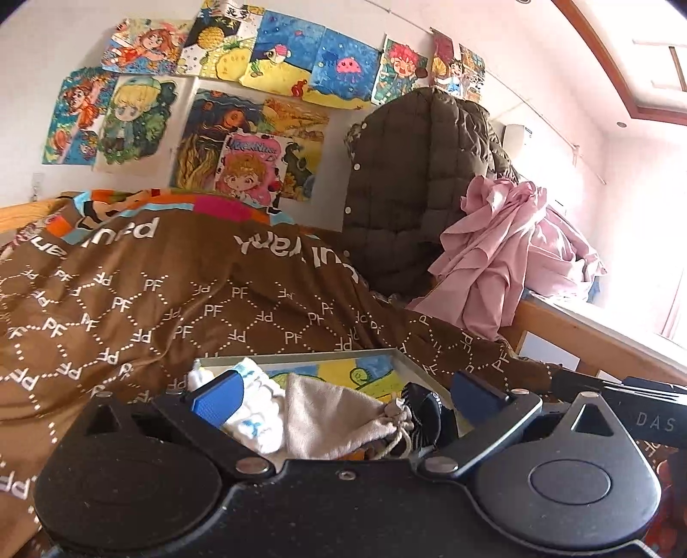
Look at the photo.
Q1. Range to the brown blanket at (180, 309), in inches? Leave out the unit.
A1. 20.3

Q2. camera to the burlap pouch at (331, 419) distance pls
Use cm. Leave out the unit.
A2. 32.5

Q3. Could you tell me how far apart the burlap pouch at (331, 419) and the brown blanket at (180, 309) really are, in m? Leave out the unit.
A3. 0.355

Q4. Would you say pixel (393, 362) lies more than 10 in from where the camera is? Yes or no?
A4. Yes

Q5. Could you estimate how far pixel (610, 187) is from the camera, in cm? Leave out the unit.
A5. 214.1

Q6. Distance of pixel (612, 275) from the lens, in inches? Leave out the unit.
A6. 84.5

